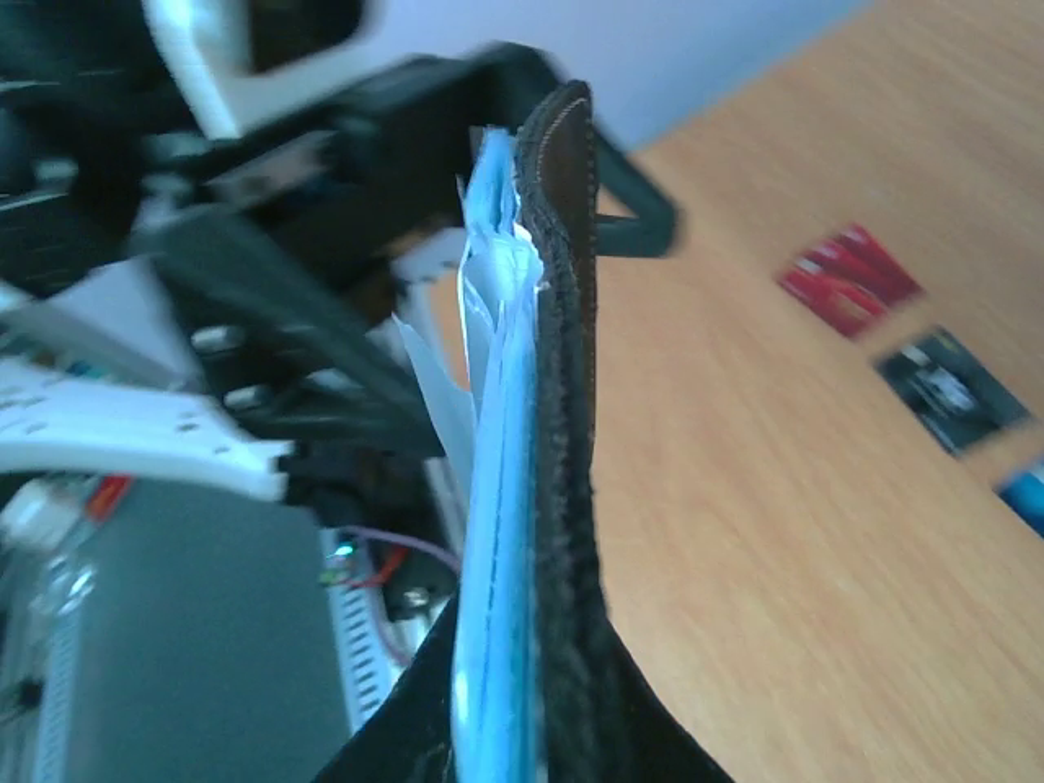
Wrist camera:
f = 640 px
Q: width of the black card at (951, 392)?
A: 52mm.
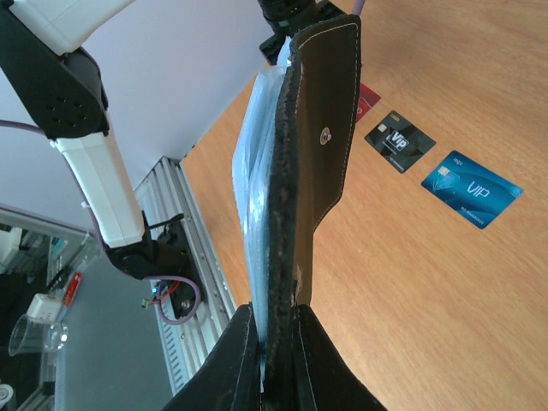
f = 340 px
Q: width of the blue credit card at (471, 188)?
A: 53mm.
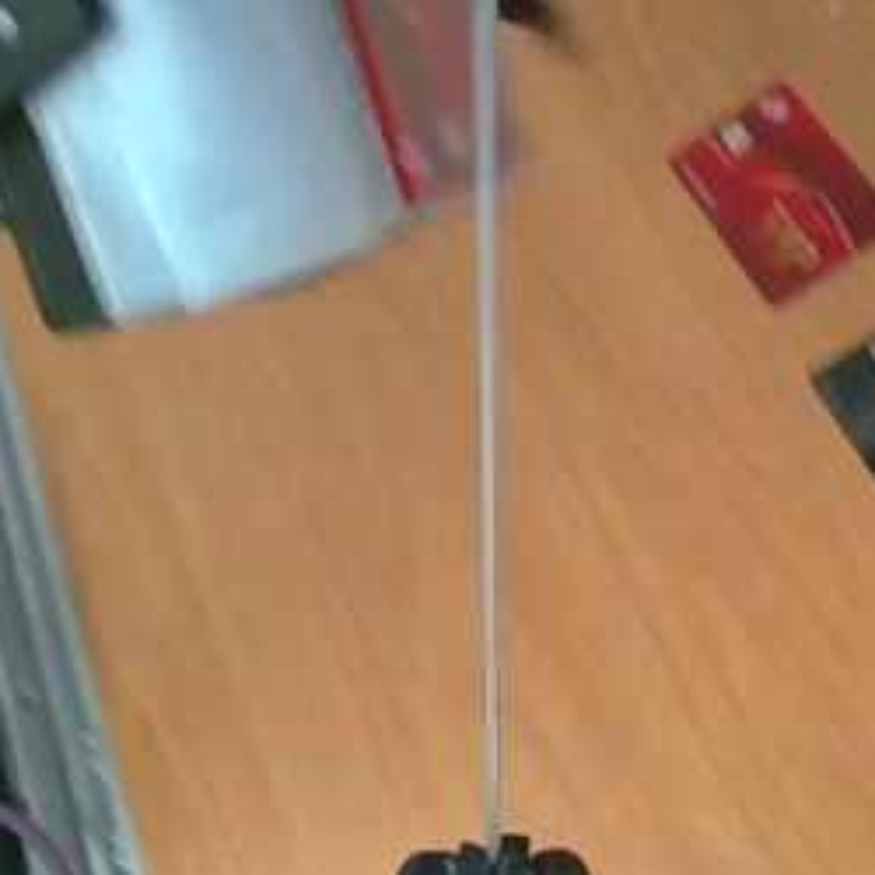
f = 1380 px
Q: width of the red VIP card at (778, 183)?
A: 53mm.
